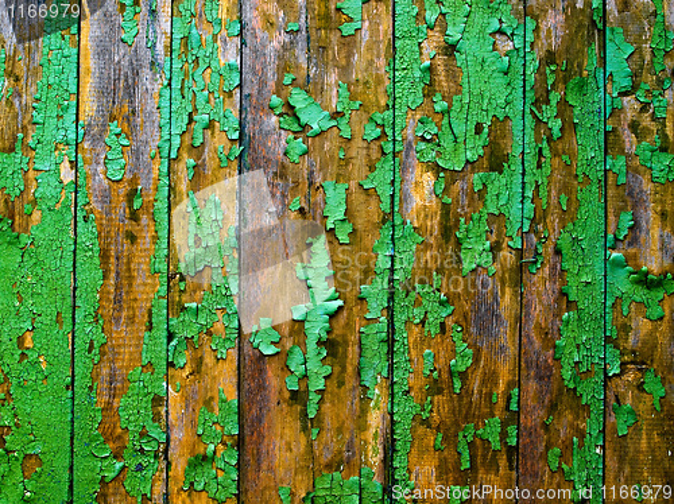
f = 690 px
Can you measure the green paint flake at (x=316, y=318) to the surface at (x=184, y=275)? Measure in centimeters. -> 16.1
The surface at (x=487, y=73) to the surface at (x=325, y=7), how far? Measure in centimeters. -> 20.4
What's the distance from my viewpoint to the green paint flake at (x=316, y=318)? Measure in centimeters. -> 79.8
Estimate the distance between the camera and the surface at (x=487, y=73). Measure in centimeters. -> 80.3
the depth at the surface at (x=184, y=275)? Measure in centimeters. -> 79.4
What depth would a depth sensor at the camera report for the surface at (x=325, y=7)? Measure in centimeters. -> 80.0
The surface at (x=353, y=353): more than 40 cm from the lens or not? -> yes
